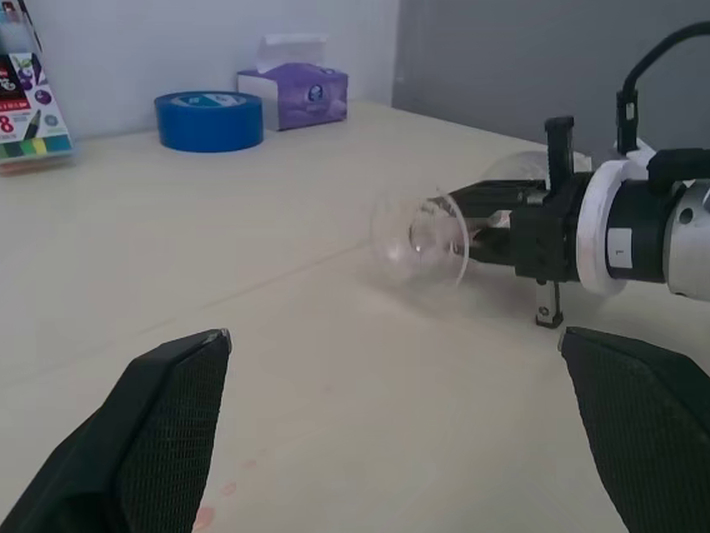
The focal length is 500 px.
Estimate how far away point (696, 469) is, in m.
0.063
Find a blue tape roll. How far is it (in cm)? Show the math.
Position in the image: (199, 121)
Endpoints: (159, 121), (261, 121)
Size in pixels = 261 - 159 = 102 px
Physical size ≈ 11.2 cm
Depth = focal length × physical size / size in pixels = 500 × 11.2 / 102 = 54.9 cm
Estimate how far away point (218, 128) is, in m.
0.536
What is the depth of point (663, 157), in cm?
21.0
